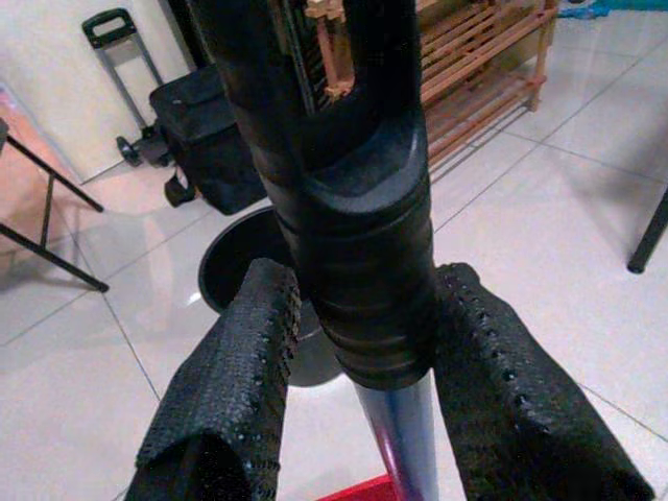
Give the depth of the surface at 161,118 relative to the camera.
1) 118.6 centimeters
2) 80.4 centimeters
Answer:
1
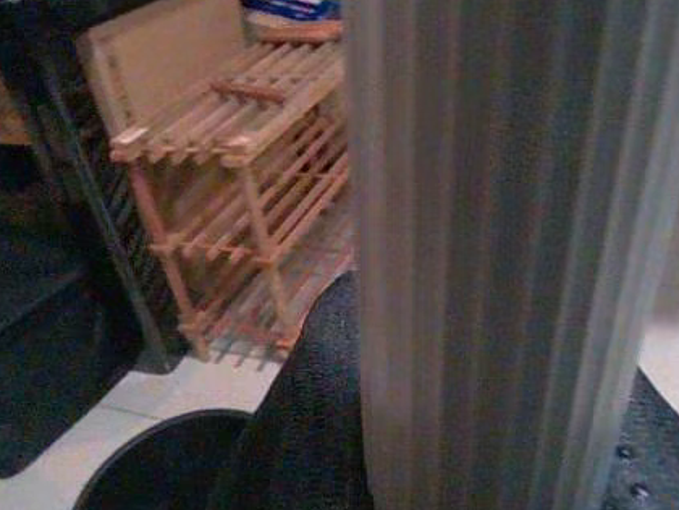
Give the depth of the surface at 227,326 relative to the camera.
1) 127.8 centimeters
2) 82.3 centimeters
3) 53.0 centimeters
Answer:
1
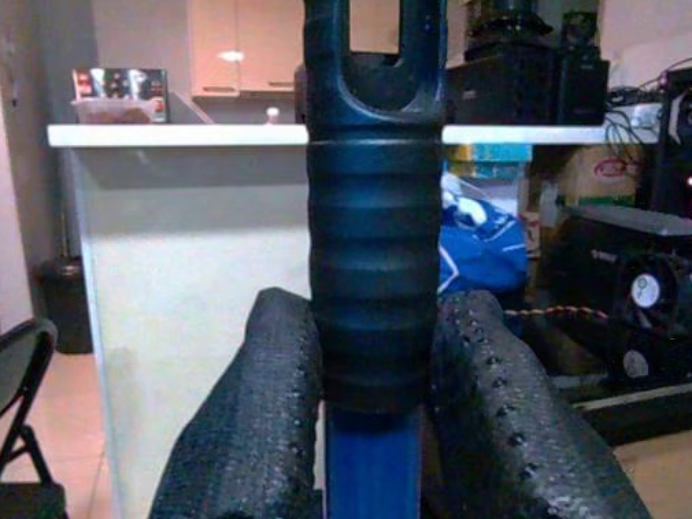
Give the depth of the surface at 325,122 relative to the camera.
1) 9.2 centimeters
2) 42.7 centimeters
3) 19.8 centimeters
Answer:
1
